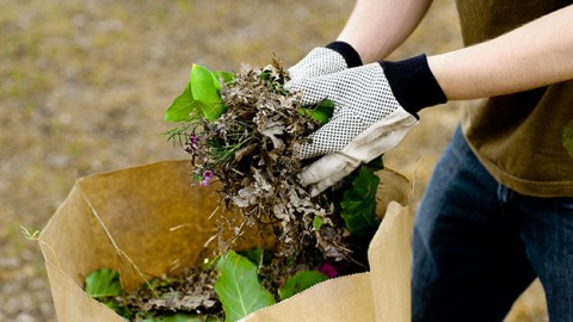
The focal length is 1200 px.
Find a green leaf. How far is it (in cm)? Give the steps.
Position in the image: (361, 203)
Edge pixels: (356, 234), (365, 166)
Span in pixels = √((365 − 356)² + (234 − 166)²) = 69 px
Physical span ≈ 8.0 cm
Distance from the camera = focal length × physical span / span in pixels = 1200 × 8.0 / 69 = 139.1 cm
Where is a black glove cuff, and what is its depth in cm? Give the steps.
Position in the image: (413, 84)
Edge pixels: (382, 61), (437, 104)
Span in pixels = √((437 − 382)² + (104 − 61)²) = 70 px
Physical span ≈ 7.8 cm
Distance from the camera = focal length × physical span / span in pixels = 1200 × 7.8 / 70 = 133.7 cm
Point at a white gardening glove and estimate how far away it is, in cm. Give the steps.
Position in the image: (362, 116)
Edge pixels: (301, 178), (426, 62)
Span in pixels = √((426 − 301)² + (178 − 62)²) = 171 px
Physical span ≈ 19.1 cm
Distance from the camera = focal length × physical span / span in pixels = 1200 × 19.1 / 171 = 134.0 cm
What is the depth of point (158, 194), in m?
1.52
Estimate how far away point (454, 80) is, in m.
1.34
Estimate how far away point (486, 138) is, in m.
1.58
